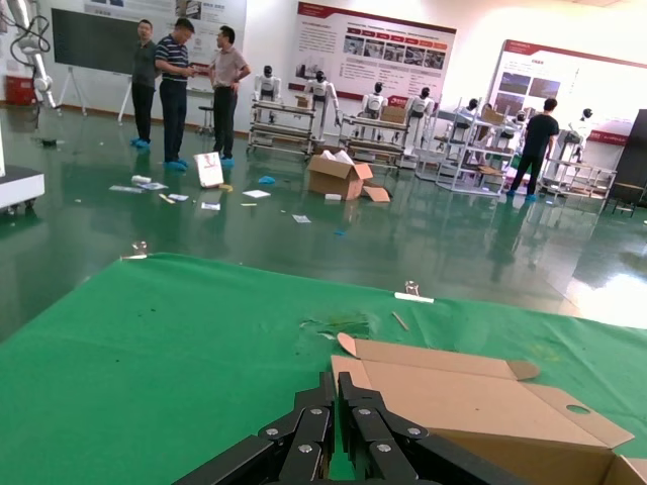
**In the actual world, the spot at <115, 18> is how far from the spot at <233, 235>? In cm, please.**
408.3 cm.

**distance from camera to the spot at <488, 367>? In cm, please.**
56.2 cm.

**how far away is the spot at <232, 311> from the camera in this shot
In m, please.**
0.656 m.

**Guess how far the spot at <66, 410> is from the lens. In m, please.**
0.420 m.

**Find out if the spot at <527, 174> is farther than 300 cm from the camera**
Yep.

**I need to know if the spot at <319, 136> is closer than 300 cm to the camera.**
Nope.

